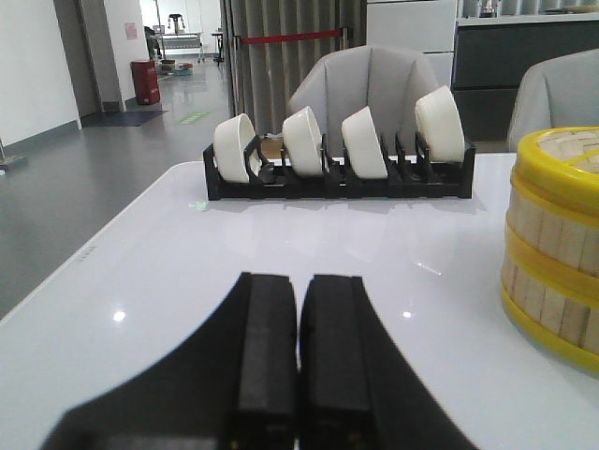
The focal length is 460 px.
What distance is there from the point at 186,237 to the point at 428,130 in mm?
377

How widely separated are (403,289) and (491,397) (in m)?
0.150

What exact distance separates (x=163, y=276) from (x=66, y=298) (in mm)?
98

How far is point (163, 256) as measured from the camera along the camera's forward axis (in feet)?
1.847

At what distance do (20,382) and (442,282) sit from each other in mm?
393

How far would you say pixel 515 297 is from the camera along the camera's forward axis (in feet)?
1.351

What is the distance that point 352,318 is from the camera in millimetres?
97

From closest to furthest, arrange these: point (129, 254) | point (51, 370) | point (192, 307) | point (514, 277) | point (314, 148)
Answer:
1. point (51, 370)
2. point (514, 277)
3. point (192, 307)
4. point (129, 254)
5. point (314, 148)

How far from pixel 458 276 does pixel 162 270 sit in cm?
32.9

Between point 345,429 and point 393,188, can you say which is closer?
point 345,429

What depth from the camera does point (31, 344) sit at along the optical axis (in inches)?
16.35

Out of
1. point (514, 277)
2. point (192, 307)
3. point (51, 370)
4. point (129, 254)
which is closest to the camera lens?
point (51, 370)

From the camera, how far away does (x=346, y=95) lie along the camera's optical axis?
5.155ft

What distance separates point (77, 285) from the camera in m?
0.508

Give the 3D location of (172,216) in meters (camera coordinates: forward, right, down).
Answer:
(0.677, -0.188, 0.017)

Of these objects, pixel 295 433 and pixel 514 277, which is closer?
pixel 295 433

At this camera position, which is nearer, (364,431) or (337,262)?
(364,431)

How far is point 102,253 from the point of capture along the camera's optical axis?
1.887 feet

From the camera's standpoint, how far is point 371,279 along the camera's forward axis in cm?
49.0

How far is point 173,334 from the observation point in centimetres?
42.0

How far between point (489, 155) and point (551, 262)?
22.52 inches

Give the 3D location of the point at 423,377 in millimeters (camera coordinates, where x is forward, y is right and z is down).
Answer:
(357, 95, 134)

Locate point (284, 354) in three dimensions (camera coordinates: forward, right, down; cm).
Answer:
(8.6, -0.3, 2.8)
